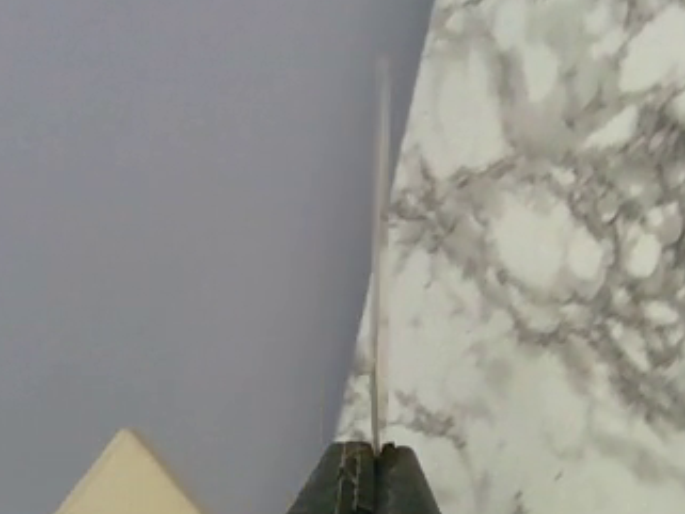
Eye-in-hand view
Q: distance camera the spot at pixel (1, 218)
A: Measured from the camera, the spot at pixel (1, 218) is 66 cm away.
Q: distance camera the spot at pixel (485, 455)
A: Measured from the camera, the spot at pixel (485, 455) is 51 cm away.
Q: distance camera the spot at pixel (447, 346)
A: Measured from the camera, the spot at pixel (447, 346) is 58 cm away.
Q: distance camera the spot at pixel (607, 45)
A: Measured from the camera, the spot at pixel (607, 45) is 48 cm away.
